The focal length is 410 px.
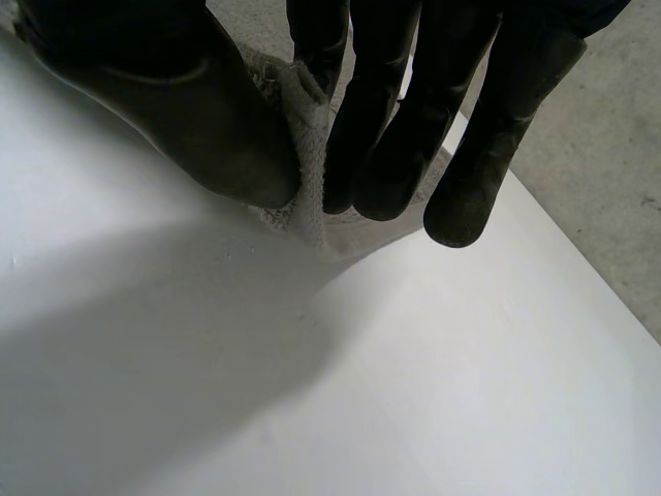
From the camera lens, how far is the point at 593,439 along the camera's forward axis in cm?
29.2

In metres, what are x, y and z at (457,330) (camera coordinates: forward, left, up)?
(0.262, -0.084, -0.055)

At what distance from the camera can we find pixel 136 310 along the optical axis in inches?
5.58

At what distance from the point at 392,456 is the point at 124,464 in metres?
0.108

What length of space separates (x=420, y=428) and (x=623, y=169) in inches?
21.25

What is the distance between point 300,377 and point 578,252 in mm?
574

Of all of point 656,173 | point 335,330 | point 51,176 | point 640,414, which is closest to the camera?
point 51,176

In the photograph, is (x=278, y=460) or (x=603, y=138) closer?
(x=278, y=460)

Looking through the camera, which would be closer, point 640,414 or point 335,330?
point 335,330

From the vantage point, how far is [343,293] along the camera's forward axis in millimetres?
214

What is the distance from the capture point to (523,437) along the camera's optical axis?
0.240 meters

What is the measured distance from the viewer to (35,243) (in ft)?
0.441

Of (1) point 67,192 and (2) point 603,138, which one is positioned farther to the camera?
(2) point 603,138

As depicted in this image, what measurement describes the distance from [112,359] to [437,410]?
0.155m

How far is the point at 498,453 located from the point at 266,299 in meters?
0.153

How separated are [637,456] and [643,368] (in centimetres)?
18.7

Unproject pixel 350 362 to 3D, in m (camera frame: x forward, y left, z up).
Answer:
(0.189, -0.011, -0.055)

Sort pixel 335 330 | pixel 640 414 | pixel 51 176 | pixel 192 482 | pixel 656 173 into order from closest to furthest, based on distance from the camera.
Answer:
pixel 192 482 → pixel 51 176 → pixel 335 330 → pixel 640 414 → pixel 656 173

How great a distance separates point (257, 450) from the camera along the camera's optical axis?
0.140m

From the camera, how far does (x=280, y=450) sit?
145mm

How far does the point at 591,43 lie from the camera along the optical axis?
53.7 centimetres

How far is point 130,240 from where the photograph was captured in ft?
0.512

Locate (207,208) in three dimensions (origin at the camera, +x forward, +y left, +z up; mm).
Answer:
(189, 56, 17)
